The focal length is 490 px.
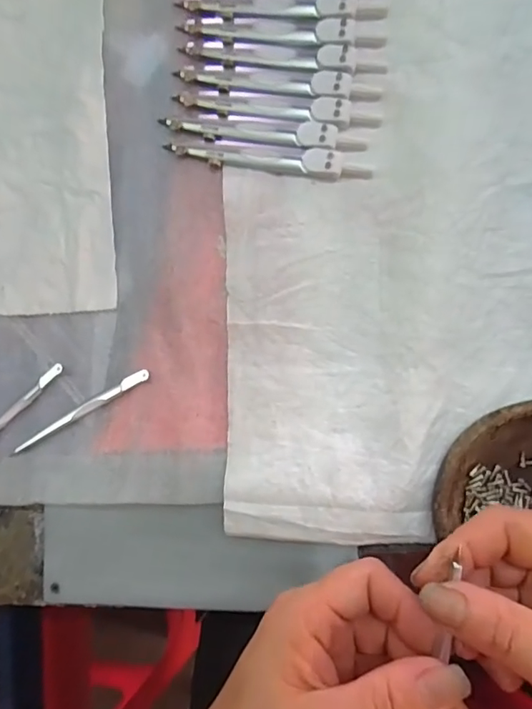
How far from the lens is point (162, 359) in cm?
31.2

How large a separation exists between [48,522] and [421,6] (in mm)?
391

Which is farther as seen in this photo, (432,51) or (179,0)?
(179,0)

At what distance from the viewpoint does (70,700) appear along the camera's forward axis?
533 millimetres

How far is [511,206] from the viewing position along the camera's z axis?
0.922ft

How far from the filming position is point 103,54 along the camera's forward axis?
31.5 cm

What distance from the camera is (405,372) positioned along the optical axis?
277 mm

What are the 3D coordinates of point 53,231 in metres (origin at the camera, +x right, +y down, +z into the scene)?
(-0.140, -0.081, 0.324)

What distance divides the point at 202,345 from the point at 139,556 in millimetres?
134

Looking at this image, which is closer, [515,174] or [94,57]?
[515,174]

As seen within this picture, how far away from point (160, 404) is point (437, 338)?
170mm

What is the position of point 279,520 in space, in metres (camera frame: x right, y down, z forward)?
(0.008, 0.096, 0.283)

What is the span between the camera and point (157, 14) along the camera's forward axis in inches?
12.46

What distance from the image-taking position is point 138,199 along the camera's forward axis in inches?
12.26

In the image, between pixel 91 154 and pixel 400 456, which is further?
pixel 91 154

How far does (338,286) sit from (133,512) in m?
0.185

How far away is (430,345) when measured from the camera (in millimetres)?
277

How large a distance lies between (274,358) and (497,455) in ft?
0.448

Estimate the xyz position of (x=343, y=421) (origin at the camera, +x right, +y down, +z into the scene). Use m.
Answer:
(0.046, 0.039, 0.289)

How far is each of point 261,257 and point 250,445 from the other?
0.378ft

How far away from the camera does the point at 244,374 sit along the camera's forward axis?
0.302 metres
